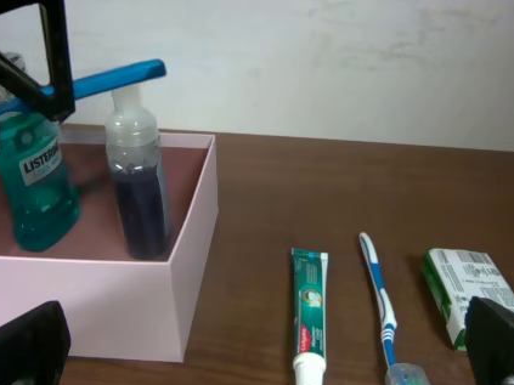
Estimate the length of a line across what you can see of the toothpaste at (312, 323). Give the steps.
True size ≈ 2.2 cm
Edges: (294, 323), (325, 323)
Size in pixels = 325 - 294 = 31 px
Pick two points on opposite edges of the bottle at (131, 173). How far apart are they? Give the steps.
True size ≈ 4.0 cm
Edges: (112, 176), (161, 169)
Size in pixels = sqrt((161 - 112)^2 + (176 - 169)^2) = 49 px
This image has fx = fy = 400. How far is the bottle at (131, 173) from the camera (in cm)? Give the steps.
Distance = focal length * true size / size in pixels = 400 * 4.0 / 49 = 32.7 cm
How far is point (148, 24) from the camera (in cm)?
57.3
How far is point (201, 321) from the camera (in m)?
0.310
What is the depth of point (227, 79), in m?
0.600
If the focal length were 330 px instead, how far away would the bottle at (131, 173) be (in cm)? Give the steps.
Distance = focal length * true size / size in pixels = 330 * 4.0 / 49 = 26.9 cm
